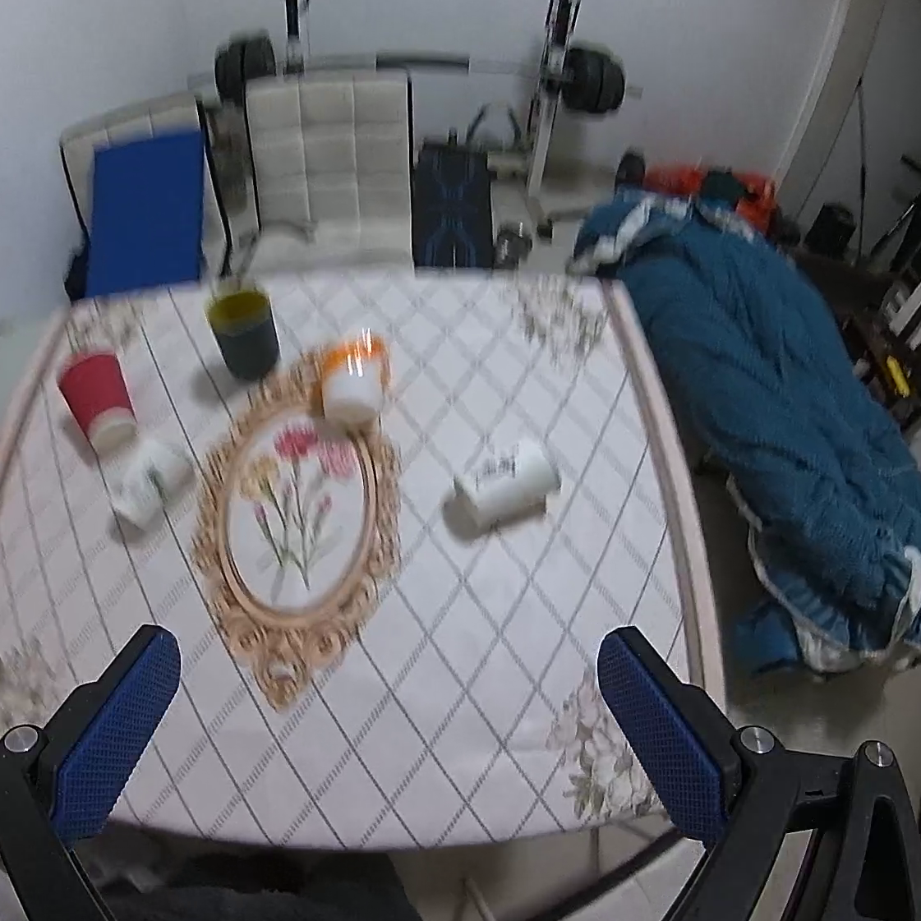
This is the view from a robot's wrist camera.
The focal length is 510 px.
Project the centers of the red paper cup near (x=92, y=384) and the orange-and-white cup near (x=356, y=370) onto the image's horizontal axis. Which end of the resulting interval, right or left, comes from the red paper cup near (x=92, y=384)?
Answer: Left.
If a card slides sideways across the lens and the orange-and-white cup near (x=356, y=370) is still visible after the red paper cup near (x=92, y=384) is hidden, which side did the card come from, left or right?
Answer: Left.
